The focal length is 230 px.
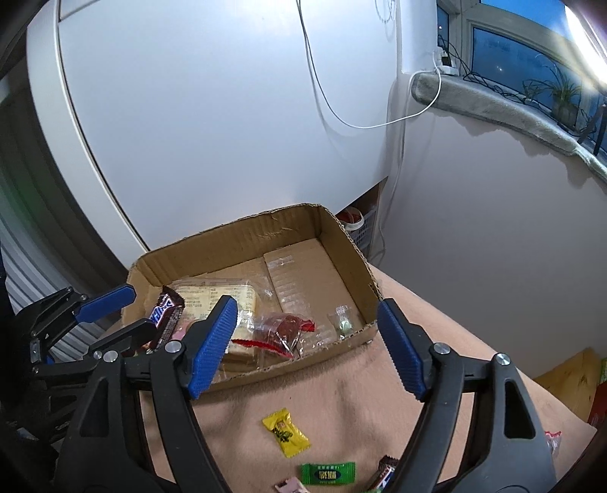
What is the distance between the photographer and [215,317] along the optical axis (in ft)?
0.306

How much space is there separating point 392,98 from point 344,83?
19.9cm

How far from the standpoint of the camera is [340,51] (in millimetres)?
305

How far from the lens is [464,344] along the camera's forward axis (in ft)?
0.643

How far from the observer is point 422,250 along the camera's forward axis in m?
0.710

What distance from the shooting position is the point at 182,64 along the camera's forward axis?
6.99 inches

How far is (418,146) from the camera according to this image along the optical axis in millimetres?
531

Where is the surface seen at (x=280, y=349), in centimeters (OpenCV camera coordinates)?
(-1.9, 8.5, 16.7)

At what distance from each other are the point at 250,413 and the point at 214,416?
40 mm

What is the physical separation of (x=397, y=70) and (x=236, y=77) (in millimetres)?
429

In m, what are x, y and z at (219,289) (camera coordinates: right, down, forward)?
(-0.090, 0.051, 0.228)

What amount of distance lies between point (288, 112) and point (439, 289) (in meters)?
0.752

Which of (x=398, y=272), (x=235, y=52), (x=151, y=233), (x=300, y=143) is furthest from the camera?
(x=398, y=272)

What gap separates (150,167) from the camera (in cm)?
22.0

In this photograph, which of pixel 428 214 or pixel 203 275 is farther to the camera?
pixel 428 214

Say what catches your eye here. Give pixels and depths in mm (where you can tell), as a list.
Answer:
- cardboard box (243,235): 284 mm
- yellow candy (285,432): 155 mm
- green candy (328,472)

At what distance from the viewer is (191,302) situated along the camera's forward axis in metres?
0.218

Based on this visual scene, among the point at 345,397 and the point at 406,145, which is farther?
the point at 406,145
